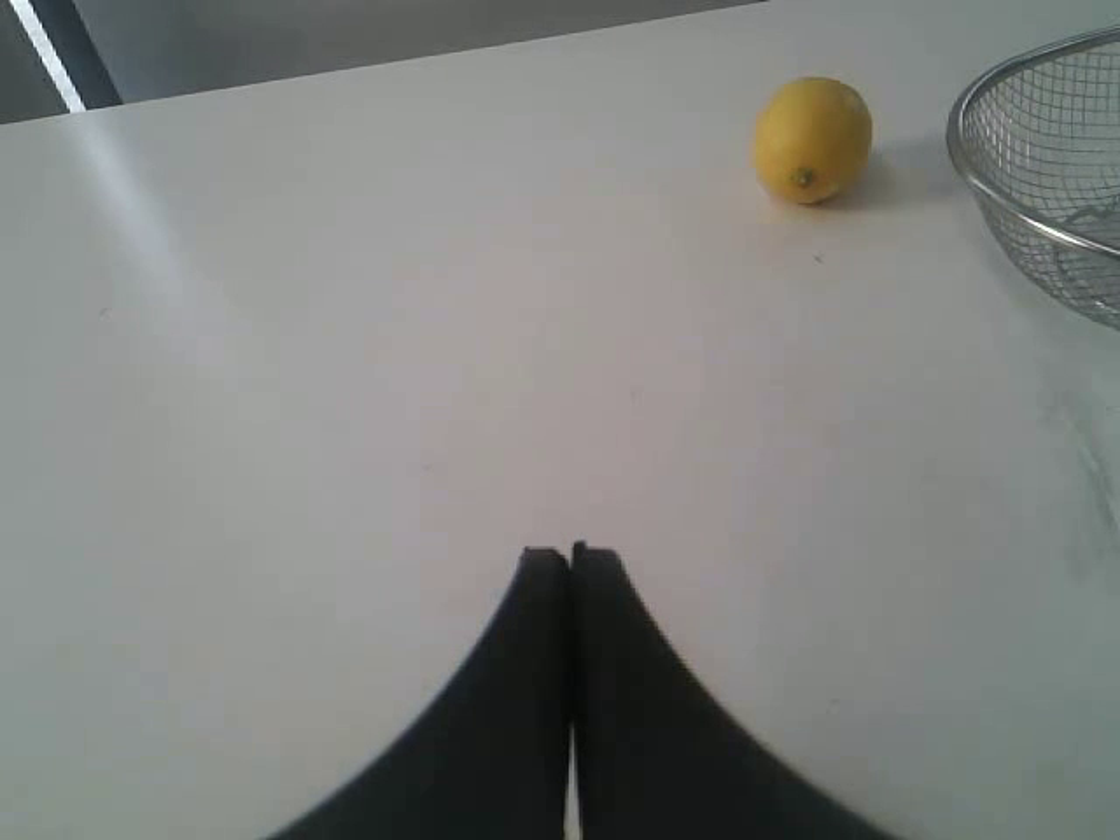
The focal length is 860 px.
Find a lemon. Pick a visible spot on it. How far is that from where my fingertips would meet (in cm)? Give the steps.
Where the fingertips would meet: at (569, 610), depth ≈ 12.0 cm
Lemon: at (814, 126), depth ≈ 40.1 cm
Forward = object depth - fingertip depth = 40.1 - 12.0 = 28.1 cm
Right of the fingertips ≈ 11.7 cm
Down from the fingertips ≈ -14.9 cm
Total distance = √(forward² + right² + down²) = √(28.1² + 11.7² + (-14.9)²) = 33.9 cm
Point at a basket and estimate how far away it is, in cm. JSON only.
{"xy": [1033, 135], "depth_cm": 39.5}
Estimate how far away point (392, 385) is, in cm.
37.1
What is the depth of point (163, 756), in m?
0.25
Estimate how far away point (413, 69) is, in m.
0.67
